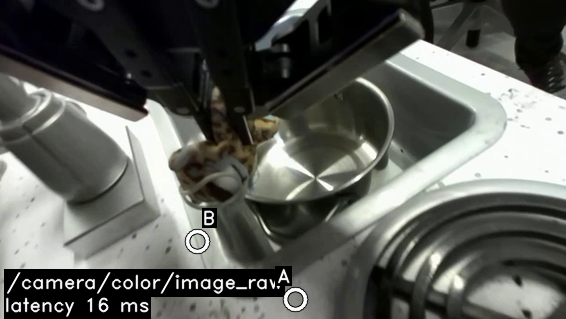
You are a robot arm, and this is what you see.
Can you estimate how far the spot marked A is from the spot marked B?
about 6.9 cm
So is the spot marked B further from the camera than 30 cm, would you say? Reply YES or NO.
NO
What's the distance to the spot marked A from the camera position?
about 15.4 cm
